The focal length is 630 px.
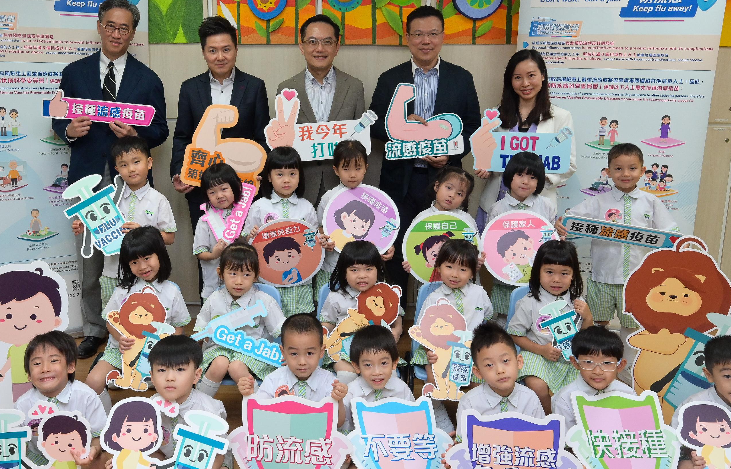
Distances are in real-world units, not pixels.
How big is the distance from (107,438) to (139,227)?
110cm

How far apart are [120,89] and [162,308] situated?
1.51 m

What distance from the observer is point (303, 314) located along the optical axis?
2.86m

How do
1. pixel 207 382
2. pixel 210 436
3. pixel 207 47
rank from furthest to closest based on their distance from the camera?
pixel 207 47, pixel 207 382, pixel 210 436

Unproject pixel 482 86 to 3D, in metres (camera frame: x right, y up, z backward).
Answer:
(0.79, 1.00, -4.32)

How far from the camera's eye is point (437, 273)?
3.07 meters

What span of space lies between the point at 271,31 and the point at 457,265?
7.06 ft

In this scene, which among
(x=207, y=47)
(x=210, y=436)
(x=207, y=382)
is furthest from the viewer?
(x=207, y=47)

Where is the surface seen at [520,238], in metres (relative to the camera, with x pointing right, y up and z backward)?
(0.76, -0.02, -3.16)

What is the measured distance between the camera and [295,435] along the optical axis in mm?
2396

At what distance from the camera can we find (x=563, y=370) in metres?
2.86

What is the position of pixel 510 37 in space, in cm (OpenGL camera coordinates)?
(95, 131, -424)

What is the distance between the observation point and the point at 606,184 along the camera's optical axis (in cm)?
395

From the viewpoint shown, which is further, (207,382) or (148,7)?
(148,7)

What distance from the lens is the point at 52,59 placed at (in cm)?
362

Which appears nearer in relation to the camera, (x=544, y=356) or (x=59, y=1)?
(x=544, y=356)

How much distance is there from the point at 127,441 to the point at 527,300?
1.80m

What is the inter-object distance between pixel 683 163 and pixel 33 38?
400 centimetres

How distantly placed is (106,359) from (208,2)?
2.39 m

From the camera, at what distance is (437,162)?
3.59 m

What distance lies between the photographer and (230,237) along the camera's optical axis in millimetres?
3180

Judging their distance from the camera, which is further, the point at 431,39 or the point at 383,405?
the point at 431,39

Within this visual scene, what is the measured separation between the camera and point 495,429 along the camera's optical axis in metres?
2.37
